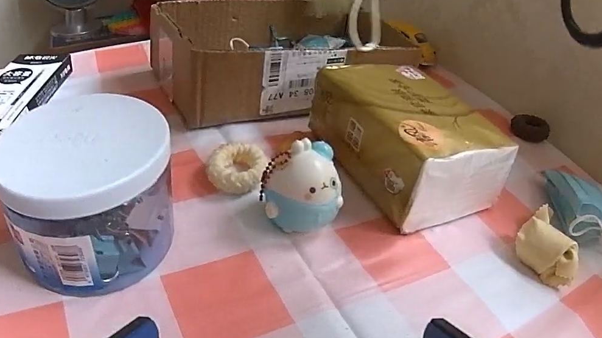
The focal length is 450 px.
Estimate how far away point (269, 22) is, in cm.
45.0
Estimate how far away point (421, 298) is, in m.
0.249
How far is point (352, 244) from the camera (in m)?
0.277
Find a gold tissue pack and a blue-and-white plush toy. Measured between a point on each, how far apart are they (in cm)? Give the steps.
Gold tissue pack: at (409, 149), depth ≈ 26.2 cm
Blue-and-white plush toy: at (304, 194), depth ≈ 25.3 cm
Offset in the image plane ≈ 6.9 cm
Depth offset = 26.2 − 25.3 = 0.9 cm
Distance = √(offset in the image plane² + depth offset²) = √(6.9² + 0.9²) = 7.0 cm
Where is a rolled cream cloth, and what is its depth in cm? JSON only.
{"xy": [549, 255], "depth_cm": 26.2}
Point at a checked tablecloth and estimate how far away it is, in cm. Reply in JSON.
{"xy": [236, 295], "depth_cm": 23.7}
